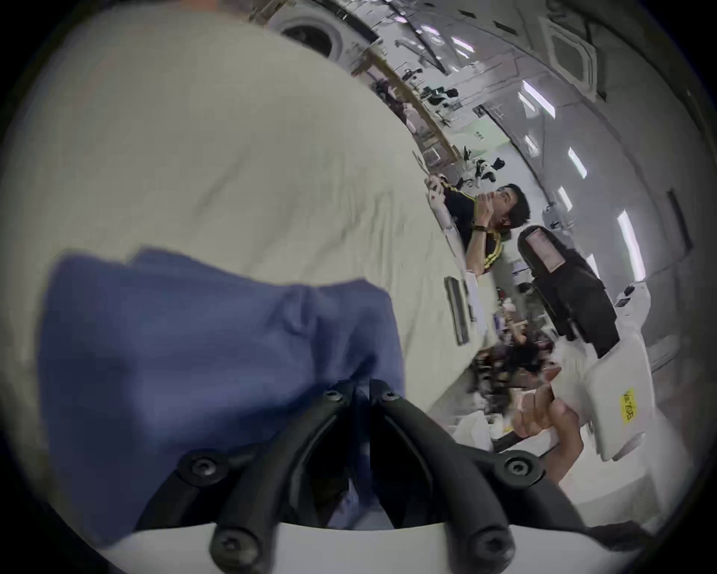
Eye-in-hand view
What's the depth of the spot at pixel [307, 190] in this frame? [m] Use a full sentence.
The z-distance from the camera to the spot at pixel [307, 190] is 0.203 metres.
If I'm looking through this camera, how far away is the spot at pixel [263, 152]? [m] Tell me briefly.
The depth of the spot at pixel [263, 152] is 0.168 metres.
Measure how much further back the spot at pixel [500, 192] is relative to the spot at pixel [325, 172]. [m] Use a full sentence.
The front-to-back separation from the spot at pixel [325, 172] back to the spot at pixel [500, 192] is 0.516 metres.
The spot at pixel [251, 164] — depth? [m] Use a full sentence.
Along the camera's viewing axis, the spot at pixel [251, 164] is 0.154 metres out.
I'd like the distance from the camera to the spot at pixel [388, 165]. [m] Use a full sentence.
From where the picture was taken, the spot at pixel [388, 165] is about 0.422 metres away.
